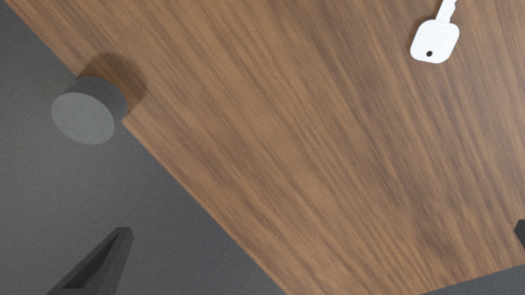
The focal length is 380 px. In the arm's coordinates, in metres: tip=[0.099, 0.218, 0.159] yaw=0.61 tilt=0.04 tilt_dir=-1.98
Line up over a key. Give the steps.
Key: at (439, 27)
Spot straight below the gripper: (306, 45)
Error right in the image: about 0.073 m
Error up in the image: about 0.012 m
Image right, in the arm's axes = (cos(yaw), sin(yaw)) = (cos(0.61), sin(0.61)) = (0.820, 0.573)
Image up, in the arm's axes = (-sin(yaw), cos(yaw)) = (-0.573, 0.820)
Move = error right * image right + error up * image up = 0.073 * (0.820, 0.573) + 0.012 * (-0.573, 0.820) = (0.053, 0.052) m
Target = tip + move = (0.099, 0.218) + (0.053, 0.052) = (0.152, 0.270) m
Distance to move = sqrt(0.053^2 + 0.052^2) = 0.074 m
Lined up before the move (within 0.02 m)? 0.074 >= 0.02, so no
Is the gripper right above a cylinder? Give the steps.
Cylinder: at (90, 110)
Spot straight below the gripper: (306, 45)
Error right in the image: about -0.127 m
Error up in the image: about -0.030 m
Image right, in the arm's axes = (cos(yaw), sin(yaw)) = (cos(0.61), sin(0.61)) = (0.820, 0.573)
Image up, in the arm's axes = (-sin(yaw), cos(yaw)) = (-0.573, 0.820)
Move = error right * image right + error up * image up = -0.127 * (0.820, 0.573) + (-0.030) * (-0.573, 0.820) = (-0.087, -0.097) m
Target = tip + move = (0.099, 0.218) + (-0.087, -0.097) = (0.012, 0.121) m
Distance to move = sqrt((-0.087)^2 + (-0.097)^2) = 0.130 m
Lined up (within 0.02 m)? 0.130 >= 0.02, so no
